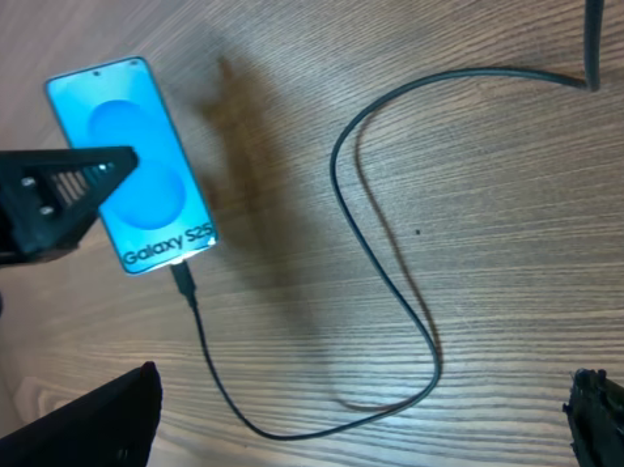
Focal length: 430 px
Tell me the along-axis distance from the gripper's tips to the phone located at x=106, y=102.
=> 228 millimetres
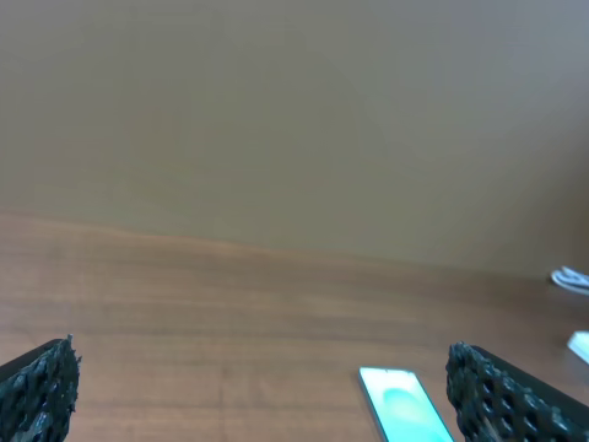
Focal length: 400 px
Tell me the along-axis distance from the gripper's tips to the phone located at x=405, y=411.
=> 197 millimetres
